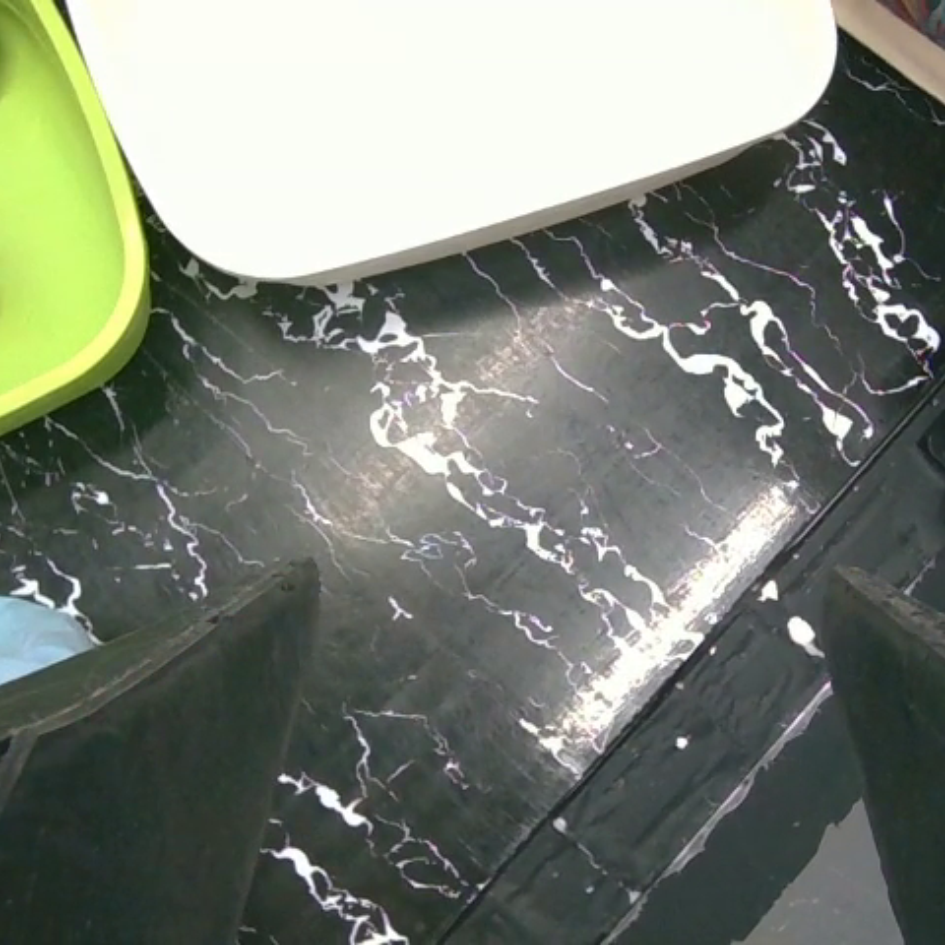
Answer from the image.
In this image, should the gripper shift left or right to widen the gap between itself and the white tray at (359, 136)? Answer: right
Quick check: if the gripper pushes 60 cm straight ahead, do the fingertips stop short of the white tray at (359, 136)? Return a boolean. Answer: false
